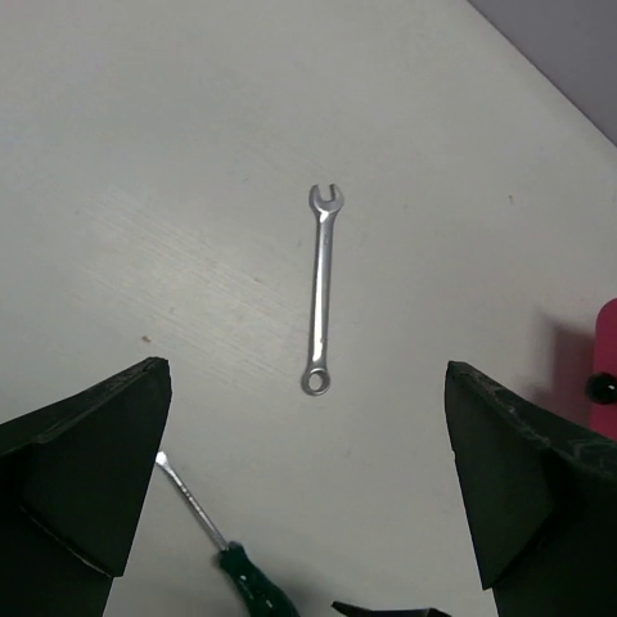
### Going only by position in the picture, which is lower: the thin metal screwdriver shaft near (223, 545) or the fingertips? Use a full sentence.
In the picture, the thin metal screwdriver shaft near (223, 545) appears lower than the fingertips.

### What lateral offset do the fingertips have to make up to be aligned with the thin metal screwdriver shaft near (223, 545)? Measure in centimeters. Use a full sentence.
To line the gripper up with the thin metal screwdriver shaft near (223, 545), it needs to move 7.3 centimeters to the left.

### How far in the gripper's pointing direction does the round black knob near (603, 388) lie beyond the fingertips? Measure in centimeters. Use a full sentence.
Only counting the approach direction, the round black knob near (603, 388) is forward of the fingertip plane by 16.1 centimeters.

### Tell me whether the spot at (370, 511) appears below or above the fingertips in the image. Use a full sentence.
In the image, the spot at (370, 511) is below the fingertips.

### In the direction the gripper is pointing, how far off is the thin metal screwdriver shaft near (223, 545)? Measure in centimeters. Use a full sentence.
The thin metal screwdriver shaft near (223, 545) lies ahead of the gripper tips, along the gripper axis, by 2.6 centimeters.

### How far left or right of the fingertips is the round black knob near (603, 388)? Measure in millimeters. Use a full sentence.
The lateral move that lines the hand up with the round black knob near (603, 388) is 264 millimeters to the right.

